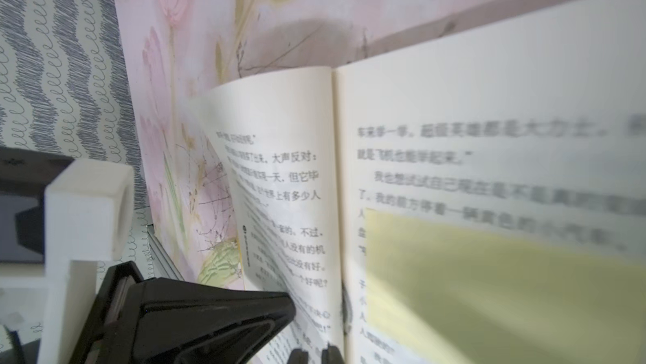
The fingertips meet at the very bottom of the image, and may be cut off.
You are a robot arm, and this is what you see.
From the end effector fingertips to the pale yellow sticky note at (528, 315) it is 7 centimetres.
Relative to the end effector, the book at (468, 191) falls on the right.
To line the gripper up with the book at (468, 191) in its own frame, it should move 5 centimetres to the right and 6 centimetres up.
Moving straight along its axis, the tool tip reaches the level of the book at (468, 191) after 1 centimetre.
